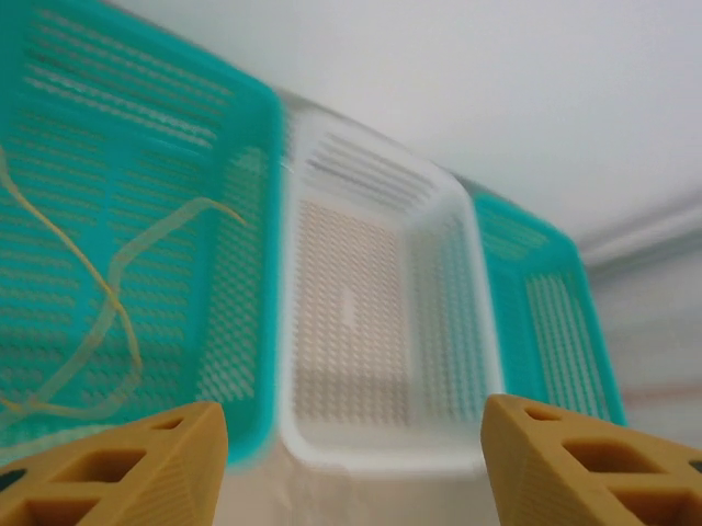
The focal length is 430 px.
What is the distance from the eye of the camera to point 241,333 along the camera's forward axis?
0.35m

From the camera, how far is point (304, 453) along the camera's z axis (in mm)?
307

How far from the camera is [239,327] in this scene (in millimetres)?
357

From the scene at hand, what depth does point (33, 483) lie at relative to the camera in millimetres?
61

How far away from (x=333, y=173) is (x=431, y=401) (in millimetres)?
296

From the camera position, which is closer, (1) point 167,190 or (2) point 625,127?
(1) point 167,190

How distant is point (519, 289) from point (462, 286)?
0.871ft

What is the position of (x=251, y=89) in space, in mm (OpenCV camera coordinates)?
(-94, -169, 420)

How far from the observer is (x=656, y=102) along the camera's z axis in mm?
528

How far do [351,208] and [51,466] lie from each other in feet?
1.69

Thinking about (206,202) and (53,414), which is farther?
(206,202)

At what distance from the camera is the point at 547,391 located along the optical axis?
665mm

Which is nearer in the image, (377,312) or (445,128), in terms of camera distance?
(377,312)

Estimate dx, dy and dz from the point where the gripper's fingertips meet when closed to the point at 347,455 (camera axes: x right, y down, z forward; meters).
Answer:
(0.000, 0.115, 0.233)

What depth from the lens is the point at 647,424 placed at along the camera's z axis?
748mm

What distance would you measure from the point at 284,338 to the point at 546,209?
59.3 centimetres

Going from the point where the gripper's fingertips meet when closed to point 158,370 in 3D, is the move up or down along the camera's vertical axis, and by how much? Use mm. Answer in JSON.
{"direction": "down", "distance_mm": 61}

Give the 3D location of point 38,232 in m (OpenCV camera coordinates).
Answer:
(-0.255, -0.023, 0.351)

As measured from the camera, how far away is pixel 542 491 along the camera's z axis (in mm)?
64

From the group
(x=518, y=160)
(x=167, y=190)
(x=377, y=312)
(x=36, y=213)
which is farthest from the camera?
(x=518, y=160)

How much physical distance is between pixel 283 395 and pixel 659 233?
794 mm

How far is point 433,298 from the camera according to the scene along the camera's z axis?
0.55 m

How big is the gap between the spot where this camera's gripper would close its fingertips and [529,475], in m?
0.04

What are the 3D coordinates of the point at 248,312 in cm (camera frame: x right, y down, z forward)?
(-8.1, 4.4, 35.4)

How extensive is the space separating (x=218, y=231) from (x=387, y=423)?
0.921ft

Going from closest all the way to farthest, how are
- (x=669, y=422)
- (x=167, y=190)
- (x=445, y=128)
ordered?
1. (x=167, y=190)
2. (x=445, y=128)
3. (x=669, y=422)

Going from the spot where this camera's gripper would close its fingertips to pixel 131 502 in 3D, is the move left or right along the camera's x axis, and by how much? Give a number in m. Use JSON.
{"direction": "left", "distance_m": 0.031}
